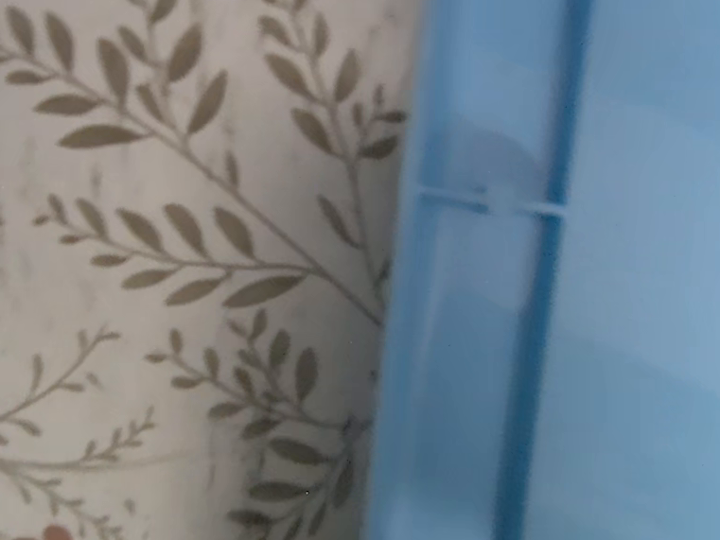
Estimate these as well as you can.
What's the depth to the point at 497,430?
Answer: 0.097 m
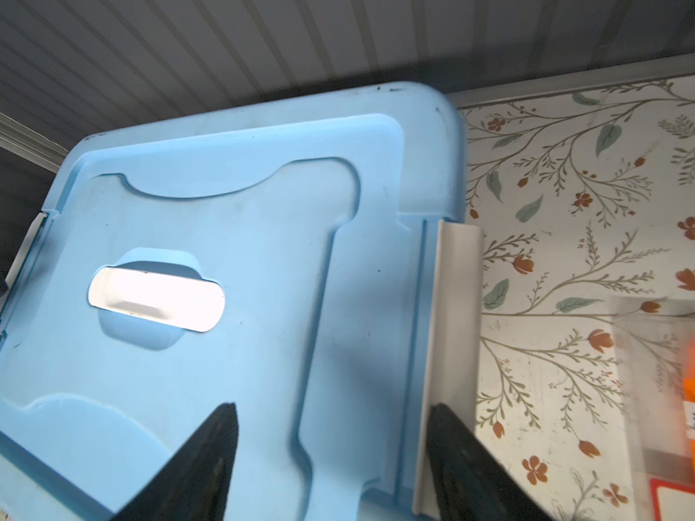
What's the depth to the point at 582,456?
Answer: 0.223 m
